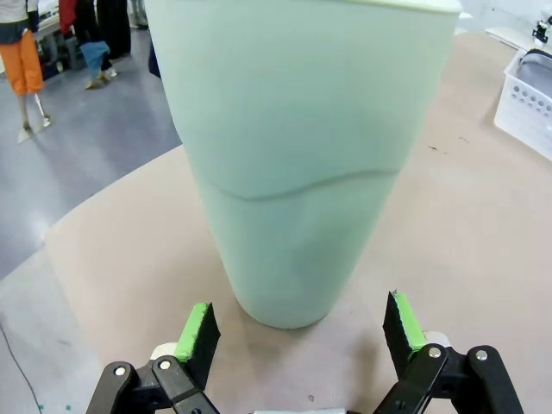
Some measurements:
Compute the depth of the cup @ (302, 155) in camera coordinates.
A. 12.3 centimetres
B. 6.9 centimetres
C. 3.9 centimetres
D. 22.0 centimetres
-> B.
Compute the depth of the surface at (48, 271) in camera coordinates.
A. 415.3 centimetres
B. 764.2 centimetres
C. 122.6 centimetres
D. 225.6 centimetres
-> C.
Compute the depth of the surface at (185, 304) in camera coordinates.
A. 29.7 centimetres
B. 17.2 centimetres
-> B.
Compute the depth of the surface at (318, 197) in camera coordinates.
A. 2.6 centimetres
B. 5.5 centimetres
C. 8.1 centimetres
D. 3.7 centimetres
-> C.
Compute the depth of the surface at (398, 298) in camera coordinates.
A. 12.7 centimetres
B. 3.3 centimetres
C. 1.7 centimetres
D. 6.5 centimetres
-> A.
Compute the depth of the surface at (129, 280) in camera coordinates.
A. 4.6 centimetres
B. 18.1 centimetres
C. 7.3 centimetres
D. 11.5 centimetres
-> B.
